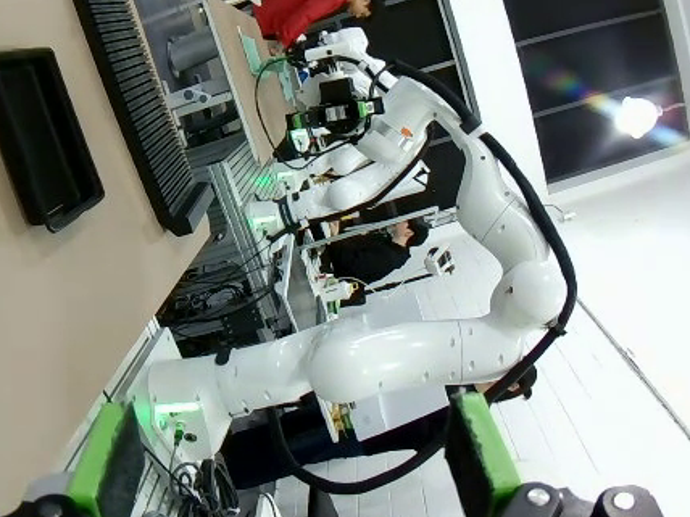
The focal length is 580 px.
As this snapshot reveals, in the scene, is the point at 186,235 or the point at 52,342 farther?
the point at 186,235

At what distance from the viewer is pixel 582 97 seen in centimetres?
494.8

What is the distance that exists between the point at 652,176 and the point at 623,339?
2233 millimetres

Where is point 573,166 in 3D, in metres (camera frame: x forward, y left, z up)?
(5.194, -2.172, 0.842)

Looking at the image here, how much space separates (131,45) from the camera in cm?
85.7

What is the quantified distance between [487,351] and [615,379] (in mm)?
2694

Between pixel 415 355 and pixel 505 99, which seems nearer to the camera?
pixel 415 355

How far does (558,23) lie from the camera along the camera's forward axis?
4718 millimetres

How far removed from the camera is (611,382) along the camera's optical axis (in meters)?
3.094

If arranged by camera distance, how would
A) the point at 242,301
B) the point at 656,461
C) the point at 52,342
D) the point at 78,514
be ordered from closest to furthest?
1. the point at 78,514
2. the point at 52,342
3. the point at 242,301
4. the point at 656,461

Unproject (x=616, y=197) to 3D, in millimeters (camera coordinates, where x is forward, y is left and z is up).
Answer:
(4819, -2441, 518)

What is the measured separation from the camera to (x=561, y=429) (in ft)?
9.746

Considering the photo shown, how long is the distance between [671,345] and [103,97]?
11.091 ft

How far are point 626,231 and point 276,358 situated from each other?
4.141m

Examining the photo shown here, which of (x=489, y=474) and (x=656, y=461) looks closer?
(x=489, y=474)

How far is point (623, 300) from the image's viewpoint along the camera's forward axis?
3.655 m

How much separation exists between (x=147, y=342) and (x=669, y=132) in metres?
5.534

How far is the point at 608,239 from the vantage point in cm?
433.8

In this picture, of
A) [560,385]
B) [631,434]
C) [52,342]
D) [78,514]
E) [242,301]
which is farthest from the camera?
[560,385]

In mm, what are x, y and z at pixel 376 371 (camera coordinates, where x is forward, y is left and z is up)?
(845, -47, -166)

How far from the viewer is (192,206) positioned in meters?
0.943

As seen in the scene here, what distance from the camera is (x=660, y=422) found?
2.682 metres

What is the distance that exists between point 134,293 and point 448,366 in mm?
460
